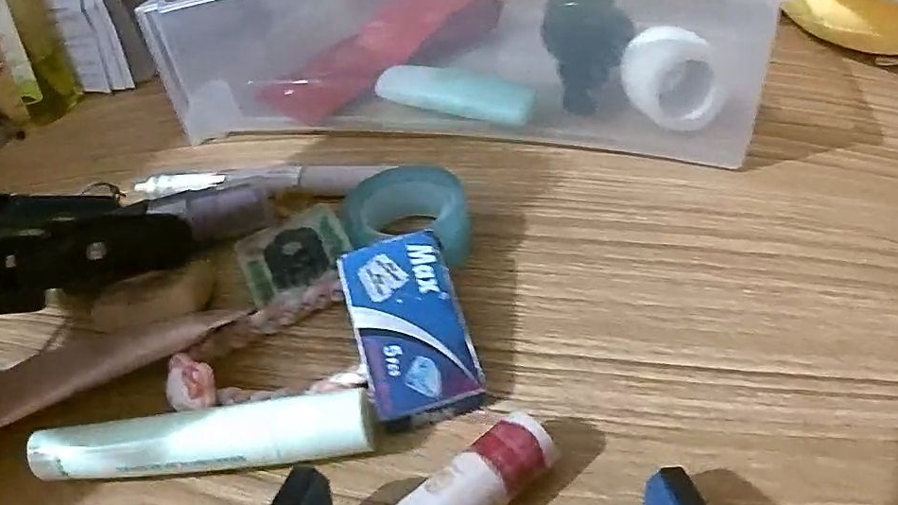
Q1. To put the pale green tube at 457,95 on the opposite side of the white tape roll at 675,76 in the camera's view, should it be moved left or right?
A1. right

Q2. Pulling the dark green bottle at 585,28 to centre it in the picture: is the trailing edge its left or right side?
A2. right

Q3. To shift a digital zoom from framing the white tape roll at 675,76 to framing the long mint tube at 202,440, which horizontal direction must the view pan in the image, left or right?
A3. left

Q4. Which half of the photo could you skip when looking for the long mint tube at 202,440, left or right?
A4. right

